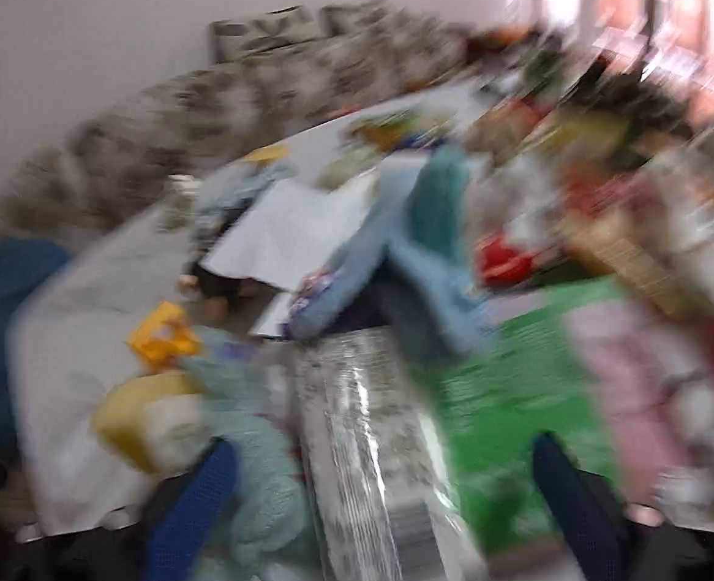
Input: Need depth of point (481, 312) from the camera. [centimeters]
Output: Roughly 11.5 cm.
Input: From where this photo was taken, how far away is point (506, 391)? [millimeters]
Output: Estimated at 118 mm.
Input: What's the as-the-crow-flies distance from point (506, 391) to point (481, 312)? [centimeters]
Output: About 3.0 cm apart.
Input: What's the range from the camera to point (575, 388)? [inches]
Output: About 4.4 in from the camera.
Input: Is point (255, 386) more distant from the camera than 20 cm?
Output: No.
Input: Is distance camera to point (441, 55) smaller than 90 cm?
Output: No.
